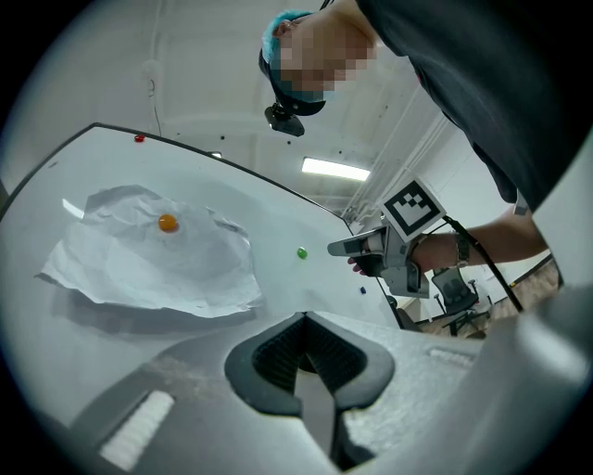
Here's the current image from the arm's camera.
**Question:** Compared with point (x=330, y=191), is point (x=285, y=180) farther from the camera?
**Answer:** Nope

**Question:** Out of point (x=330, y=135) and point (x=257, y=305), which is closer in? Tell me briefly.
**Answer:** Point (x=257, y=305), I think.

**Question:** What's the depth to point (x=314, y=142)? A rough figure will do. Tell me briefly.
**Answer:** It's about 2.3 meters away.

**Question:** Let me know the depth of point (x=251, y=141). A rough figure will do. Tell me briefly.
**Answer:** About 2.0 meters from the camera.

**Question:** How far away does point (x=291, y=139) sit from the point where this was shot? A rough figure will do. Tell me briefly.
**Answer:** Close to 2.2 meters.

